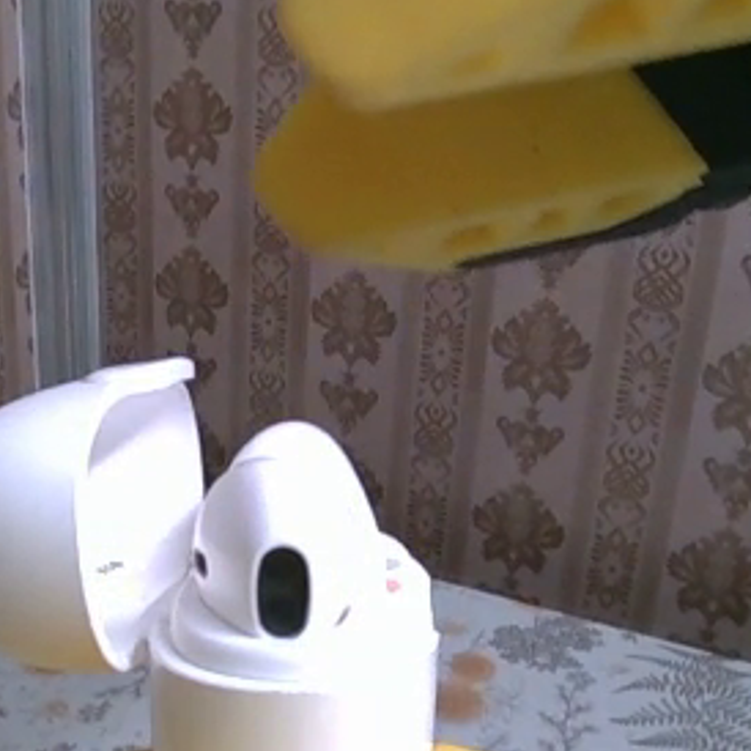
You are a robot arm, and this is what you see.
which direction does the earbud need to be dragged to reach the lid, right or left?
Answer: Left
Which way does the earbud have to go in the picture to reach the charging case at [297, 735]? Up or down?
Answer: Down
Direction check: does moving the lid to the charging case at [297, 735] mean going left or right in the image?
Answer: Right
To head to the lid, should the charging case at [297, 735] move down or up in the image?
Answer: Up
